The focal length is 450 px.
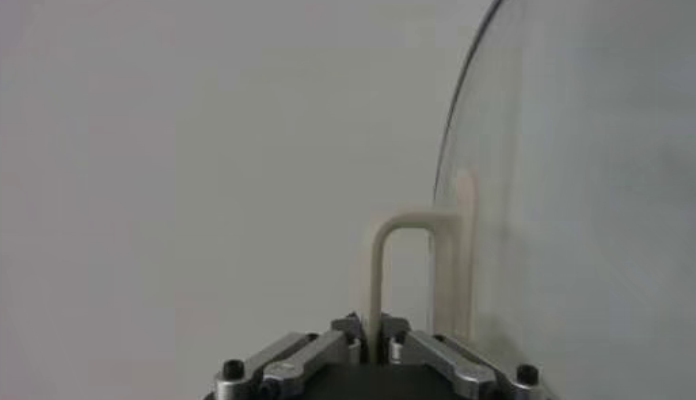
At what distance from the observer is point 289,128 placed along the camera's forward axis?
56.8cm

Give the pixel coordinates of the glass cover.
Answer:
(622, 204)

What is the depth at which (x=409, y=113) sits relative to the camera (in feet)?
1.87

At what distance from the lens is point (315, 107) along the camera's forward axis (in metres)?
0.56

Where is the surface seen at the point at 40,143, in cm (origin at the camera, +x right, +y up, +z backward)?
(-38.7, 7.1, -56.1)

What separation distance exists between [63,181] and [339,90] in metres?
0.37

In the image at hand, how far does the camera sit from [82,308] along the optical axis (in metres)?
0.60

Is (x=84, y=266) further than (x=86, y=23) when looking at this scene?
Yes

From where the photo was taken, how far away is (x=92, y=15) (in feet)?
1.76

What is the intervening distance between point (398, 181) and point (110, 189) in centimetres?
37.2

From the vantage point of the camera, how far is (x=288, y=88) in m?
0.56

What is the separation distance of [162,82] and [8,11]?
19.2cm

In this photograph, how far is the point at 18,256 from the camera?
0.58m

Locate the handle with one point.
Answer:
(376, 273)

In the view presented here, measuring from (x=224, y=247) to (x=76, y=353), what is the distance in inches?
10.23

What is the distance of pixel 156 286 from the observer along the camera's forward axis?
59.6 cm

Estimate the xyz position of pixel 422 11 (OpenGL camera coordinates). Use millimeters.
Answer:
(91, 228, -544)

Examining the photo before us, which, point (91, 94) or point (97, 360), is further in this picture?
point (97, 360)
